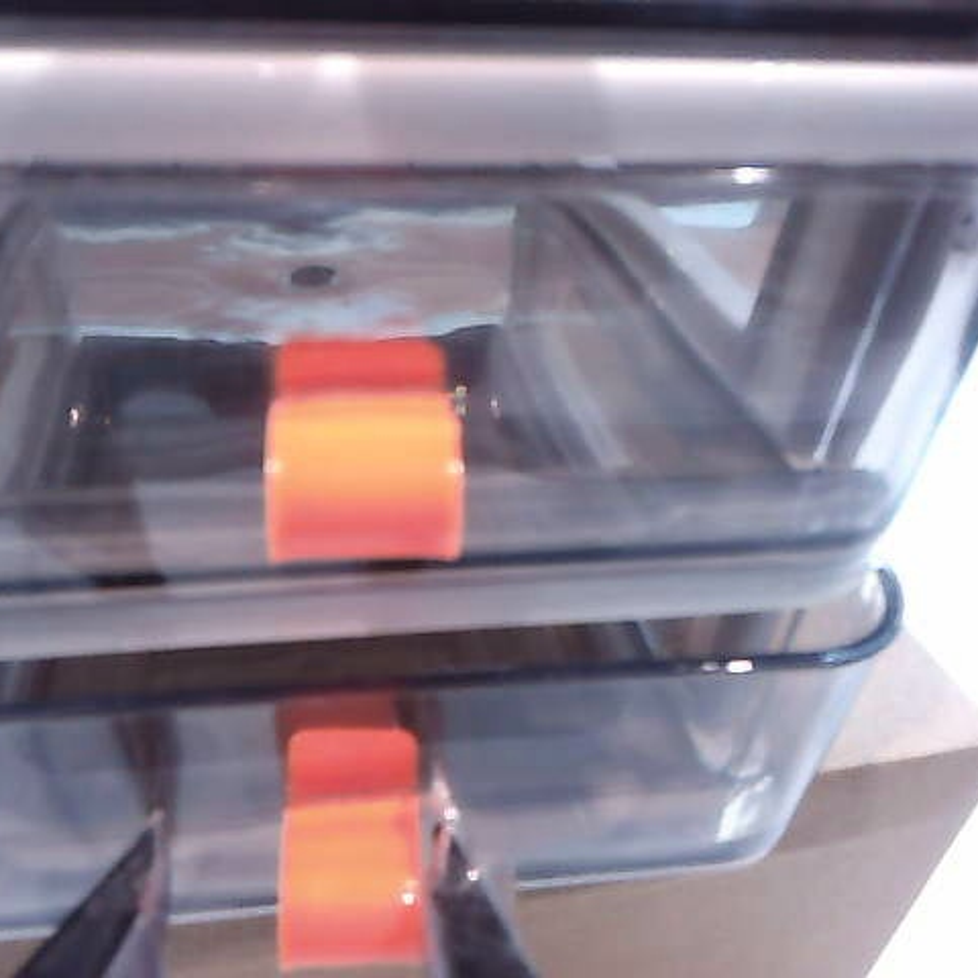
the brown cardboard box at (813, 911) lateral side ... right
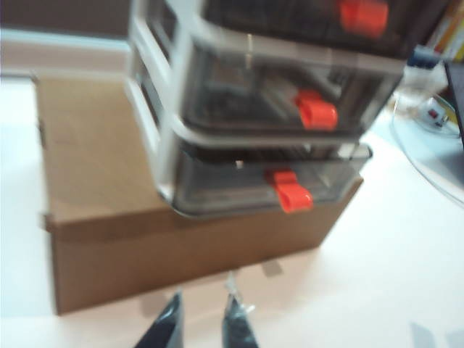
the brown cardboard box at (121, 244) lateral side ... left
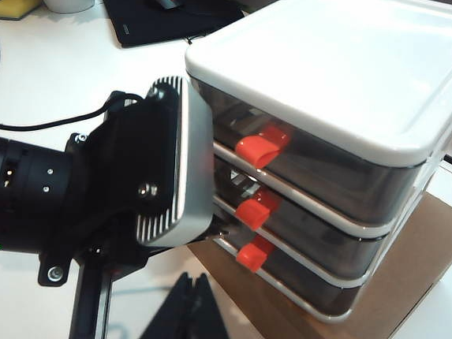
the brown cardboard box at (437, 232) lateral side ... right
